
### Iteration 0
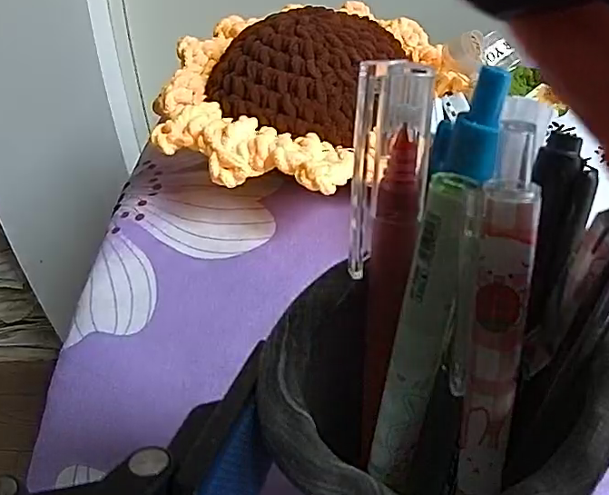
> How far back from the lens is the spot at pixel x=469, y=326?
3.7 inches
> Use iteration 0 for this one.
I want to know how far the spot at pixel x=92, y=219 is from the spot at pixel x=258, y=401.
27.6 inches

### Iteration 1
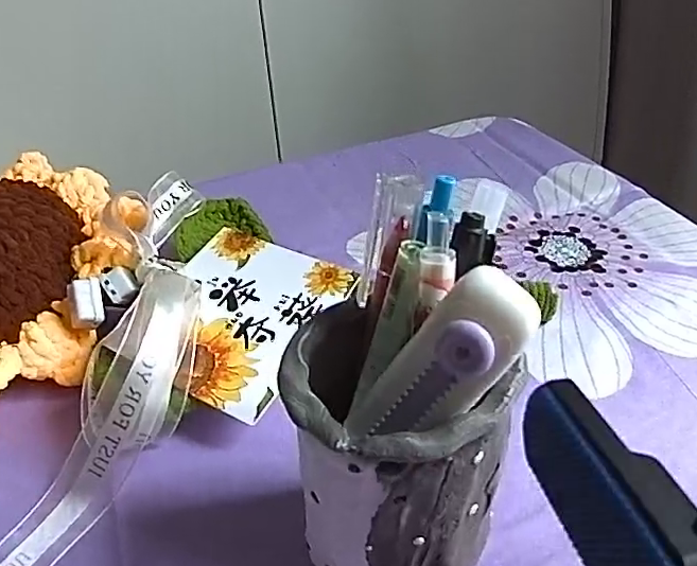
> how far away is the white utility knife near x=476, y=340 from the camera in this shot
6.2 inches
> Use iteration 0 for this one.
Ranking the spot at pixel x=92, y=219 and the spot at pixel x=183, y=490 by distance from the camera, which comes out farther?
the spot at pixel x=92, y=219
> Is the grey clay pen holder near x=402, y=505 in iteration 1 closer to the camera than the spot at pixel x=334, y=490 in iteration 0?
no
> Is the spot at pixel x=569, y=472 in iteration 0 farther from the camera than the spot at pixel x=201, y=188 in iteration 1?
no
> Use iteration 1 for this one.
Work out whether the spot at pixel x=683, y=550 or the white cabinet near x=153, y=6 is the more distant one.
the white cabinet near x=153, y=6
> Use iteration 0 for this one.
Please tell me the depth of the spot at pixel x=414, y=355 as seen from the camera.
4.0 inches
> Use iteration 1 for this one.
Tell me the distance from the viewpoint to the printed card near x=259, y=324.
12.9 inches
